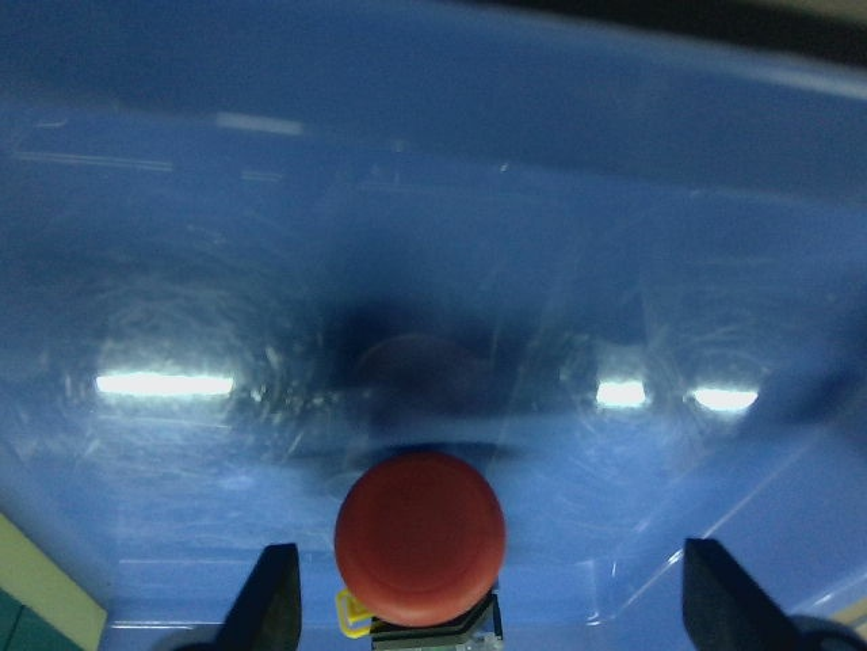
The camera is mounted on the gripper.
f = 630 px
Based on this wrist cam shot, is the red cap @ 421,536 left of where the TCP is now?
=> yes
